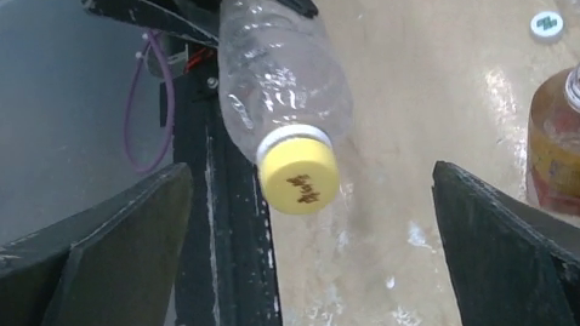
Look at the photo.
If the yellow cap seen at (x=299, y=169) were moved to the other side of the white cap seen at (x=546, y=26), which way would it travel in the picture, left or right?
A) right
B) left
A) right
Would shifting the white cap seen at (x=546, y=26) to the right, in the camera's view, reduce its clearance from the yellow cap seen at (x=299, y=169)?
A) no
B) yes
A) no
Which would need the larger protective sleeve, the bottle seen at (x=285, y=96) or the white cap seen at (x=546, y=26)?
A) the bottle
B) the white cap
A) the bottle
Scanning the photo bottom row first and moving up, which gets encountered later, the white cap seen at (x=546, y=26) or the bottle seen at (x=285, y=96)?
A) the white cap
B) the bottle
A) the white cap
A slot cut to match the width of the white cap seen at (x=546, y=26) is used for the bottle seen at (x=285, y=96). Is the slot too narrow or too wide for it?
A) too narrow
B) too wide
A) too narrow
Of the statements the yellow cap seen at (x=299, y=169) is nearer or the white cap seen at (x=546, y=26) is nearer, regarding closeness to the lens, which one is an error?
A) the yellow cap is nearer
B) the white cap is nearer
B) the white cap is nearer
